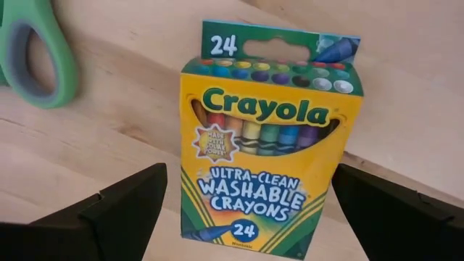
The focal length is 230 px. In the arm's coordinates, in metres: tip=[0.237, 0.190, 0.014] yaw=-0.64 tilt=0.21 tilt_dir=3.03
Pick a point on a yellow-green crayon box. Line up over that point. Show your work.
Yellow-green crayon box: at (268, 145)
Going straight down, the gripper lands at: (257, 170)
Gap right in the image ≈ 0.005 m
Gap up in the image ≈ 0.019 m
Image right, in the arm's axes = (cos(yaw), sin(yaw)) = (cos(-0.64), sin(-0.64)) = (0.802, -0.597)
Image up, in the arm's axes = (-sin(yaw), cos(yaw)) = (0.597, 0.802)
Move = gap right × image right + gap up × image up = 0.005 × (0.802, -0.597) + 0.019 × (0.597, 0.802) = (0.015, 0.012) m
Target = tip + move = (0.237, 0.190) + (0.015, 0.012) = (0.252, 0.202) m
Distance to move = √(0.015² + 0.012²) = 0.019 m
Lined up to begin with (within 0.02 m)? 0.019 < 0.02, so yes
